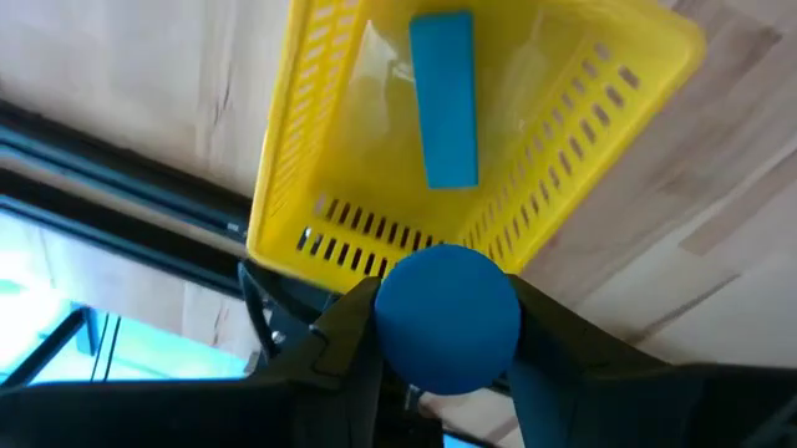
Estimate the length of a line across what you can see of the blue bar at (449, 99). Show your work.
Physical size ≈ 2.4 cm
Opposite edges: (418, 101), (476, 98)
Apparent size = √((476 - 418)² + (101 - 98)²) = 58 px
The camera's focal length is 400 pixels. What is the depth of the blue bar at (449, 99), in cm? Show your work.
Depth = focal length × physical size / apparent size = 400 × 2.4 / 58 = 16.6 cm
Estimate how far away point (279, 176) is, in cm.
16.9
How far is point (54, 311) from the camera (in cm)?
203.1
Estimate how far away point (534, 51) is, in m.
0.166
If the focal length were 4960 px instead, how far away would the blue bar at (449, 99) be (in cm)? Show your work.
Depth = focal length × physical size / apparent size = 4960 × 2.4 / 58 = 205.2 cm
